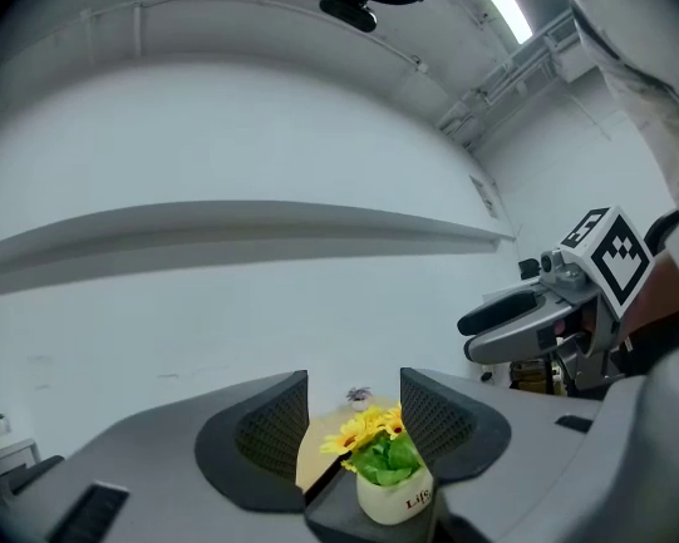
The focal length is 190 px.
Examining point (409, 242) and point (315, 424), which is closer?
point (315, 424)

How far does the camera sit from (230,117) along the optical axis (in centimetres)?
68.3

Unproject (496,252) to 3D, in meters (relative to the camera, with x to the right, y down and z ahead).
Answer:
(1.776, -0.228, 1.746)

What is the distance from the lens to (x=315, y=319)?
2.342 feet

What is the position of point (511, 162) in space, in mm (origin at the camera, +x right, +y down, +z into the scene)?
(2455, -1629, 1903)

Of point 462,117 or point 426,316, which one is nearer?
point 426,316

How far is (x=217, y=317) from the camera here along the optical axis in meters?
0.577

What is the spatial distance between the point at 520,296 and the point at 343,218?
2.510ft

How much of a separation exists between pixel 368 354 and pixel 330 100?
1.604 meters

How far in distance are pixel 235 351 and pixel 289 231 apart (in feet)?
1.672

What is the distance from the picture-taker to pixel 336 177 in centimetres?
80.3

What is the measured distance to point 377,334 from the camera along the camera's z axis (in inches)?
31.39

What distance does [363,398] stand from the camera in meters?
0.559

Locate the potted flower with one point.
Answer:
[387, 467]

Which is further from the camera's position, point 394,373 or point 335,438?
point 394,373

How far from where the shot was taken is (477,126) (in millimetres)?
1971

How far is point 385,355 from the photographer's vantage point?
778 millimetres

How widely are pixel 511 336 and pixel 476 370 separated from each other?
133.8 centimetres
